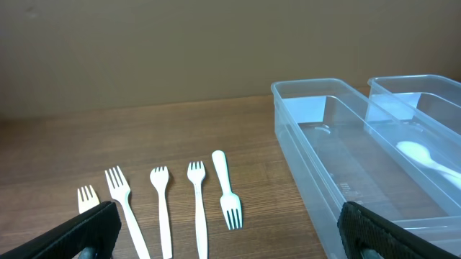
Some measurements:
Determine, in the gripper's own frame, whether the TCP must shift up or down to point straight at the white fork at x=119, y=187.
Down.

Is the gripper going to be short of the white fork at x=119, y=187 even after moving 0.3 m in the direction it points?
No.

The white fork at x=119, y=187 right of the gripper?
No.

